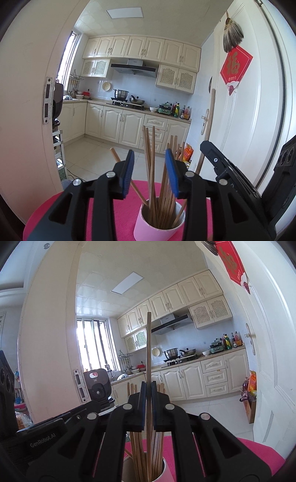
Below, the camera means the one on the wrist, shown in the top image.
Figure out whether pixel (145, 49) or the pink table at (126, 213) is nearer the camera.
The pink table at (126, 213)
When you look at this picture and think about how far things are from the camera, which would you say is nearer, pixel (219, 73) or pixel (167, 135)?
Pixel (219, 73)
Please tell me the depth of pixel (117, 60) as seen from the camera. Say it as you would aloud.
Two hundred sixteen centimetres
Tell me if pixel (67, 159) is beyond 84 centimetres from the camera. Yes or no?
Yes
